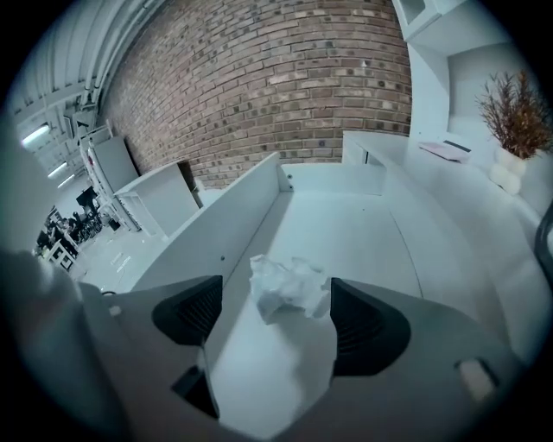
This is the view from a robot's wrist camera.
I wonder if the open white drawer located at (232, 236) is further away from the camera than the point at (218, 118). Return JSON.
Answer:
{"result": false}
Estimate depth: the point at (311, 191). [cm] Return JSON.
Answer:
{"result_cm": 35.5}
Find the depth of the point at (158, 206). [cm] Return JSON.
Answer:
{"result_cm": 91.8}
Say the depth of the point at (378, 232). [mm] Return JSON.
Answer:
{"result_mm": 205}
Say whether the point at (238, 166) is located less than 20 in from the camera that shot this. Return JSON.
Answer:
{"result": false}
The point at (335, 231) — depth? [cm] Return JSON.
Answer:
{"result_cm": 23.0}
